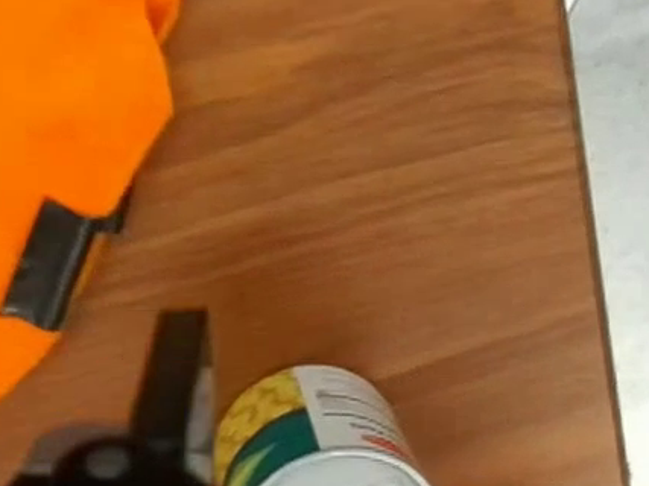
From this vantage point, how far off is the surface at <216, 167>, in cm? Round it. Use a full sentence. The depth of the surface at <216, 167> is 35 centimetres.
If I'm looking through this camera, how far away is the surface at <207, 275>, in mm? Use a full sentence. The camera sees the surface at <207, 275> at a depth of 365 millimetres.
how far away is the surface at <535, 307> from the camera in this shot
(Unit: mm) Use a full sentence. The depth of the surface at <535, 307> is 389 millimetres.
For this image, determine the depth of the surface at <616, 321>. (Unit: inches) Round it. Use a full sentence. From where the picture was taken, the surface at <616, 321> is about 51 inches away.
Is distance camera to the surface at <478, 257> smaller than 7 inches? No
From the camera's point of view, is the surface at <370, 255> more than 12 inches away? Yes
